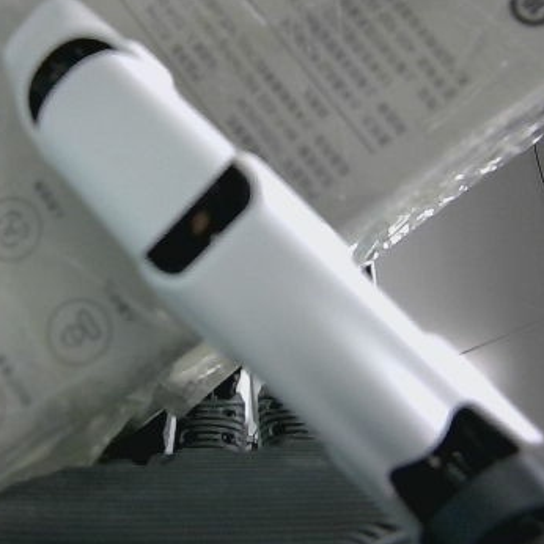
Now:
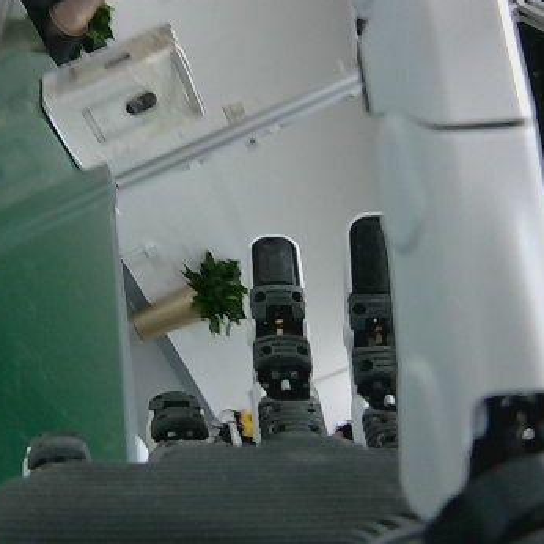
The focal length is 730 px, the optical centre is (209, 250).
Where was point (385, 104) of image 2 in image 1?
moved
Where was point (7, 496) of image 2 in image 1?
on the gripper
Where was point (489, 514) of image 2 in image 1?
on the gripper
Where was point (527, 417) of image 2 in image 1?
on the gripper
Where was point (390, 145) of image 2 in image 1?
moved
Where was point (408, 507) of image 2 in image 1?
on the gripper
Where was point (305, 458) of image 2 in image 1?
on the gripper
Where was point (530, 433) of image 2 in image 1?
on the gripper
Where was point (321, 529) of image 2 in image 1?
on the gripper
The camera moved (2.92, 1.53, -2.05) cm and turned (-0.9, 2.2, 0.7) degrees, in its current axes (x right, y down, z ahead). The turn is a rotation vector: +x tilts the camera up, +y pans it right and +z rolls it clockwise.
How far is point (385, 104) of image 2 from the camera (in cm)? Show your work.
Match in image 1: it moved, so can't triangulate
Estimated depth ≈ 8.5 cm
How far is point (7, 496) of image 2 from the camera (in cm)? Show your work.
Match in image 1: it moves with the camera, so can't triangulate
Estimated depth ≈ 9.1 cm
